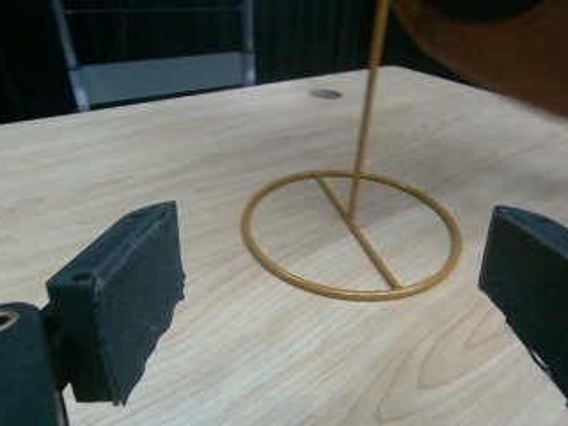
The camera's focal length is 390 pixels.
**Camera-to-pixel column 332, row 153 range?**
40.2 centimeters

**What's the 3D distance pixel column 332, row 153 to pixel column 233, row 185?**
12.0 centimeters

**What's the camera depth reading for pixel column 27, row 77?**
164.8 centimeters

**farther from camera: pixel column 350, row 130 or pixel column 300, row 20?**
pixel column 300, row 20

